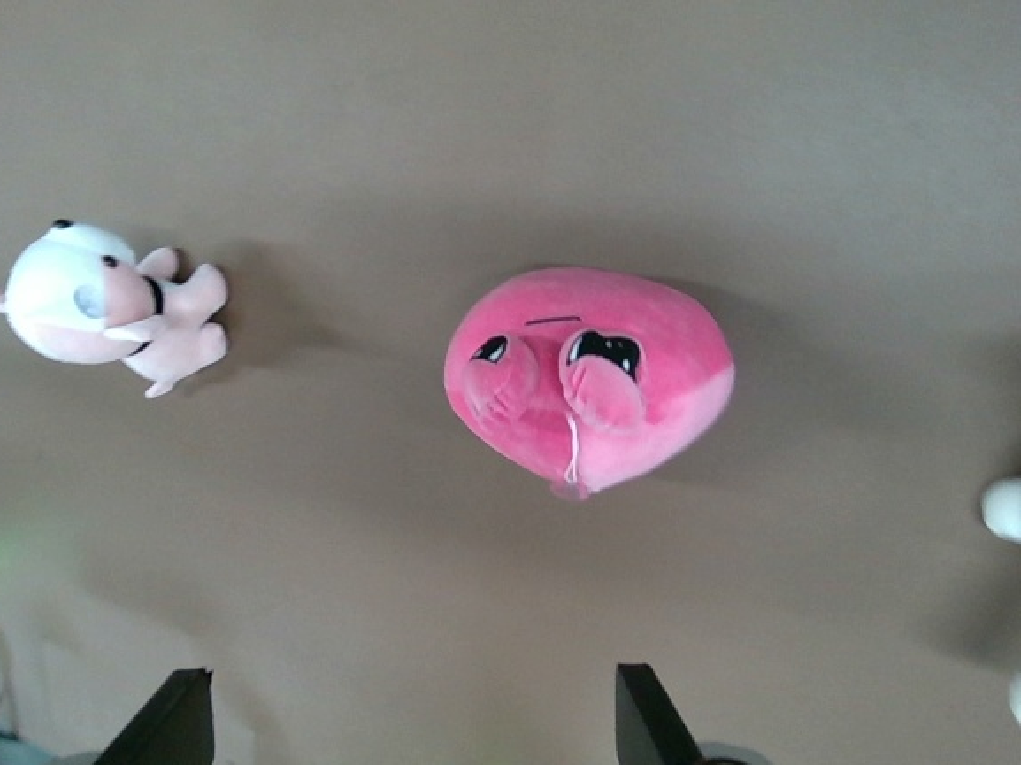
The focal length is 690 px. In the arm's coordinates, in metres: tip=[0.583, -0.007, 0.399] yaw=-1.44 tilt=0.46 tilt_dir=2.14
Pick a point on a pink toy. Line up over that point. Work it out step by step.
Pink toy: pixel (586, 372)
Going straight down, the gripper lands at: (605, 424)
Error right in the picture ≈ -0.013 m
Error up in the picture ≈ 0.026 m
Picture right, in the arm's axes = (cos(yaw), sin(yaw)) = (cos(-1.44), sin(-1.44)) = (0.130, -0.991)
Picture up, in the arm's axes = (-sin(yaw), cos(yaw)) = (0.991, 0.130)
Move = error right × picture right + error up × picture up = -0.013 × (0.130, -0.991) + 0.026 × (0.991, 0.130) = (0.024, 0.016) m
Target = tip + move = (0.583, -0.007) + (0.024, 0.016) = (0.607, 0.009) m
Length of the move = √(0.024² + 0.016²) = 0.029 m
Lined up to begin with (within 0.02 m)? 0.029 ≥ 0.02, so no
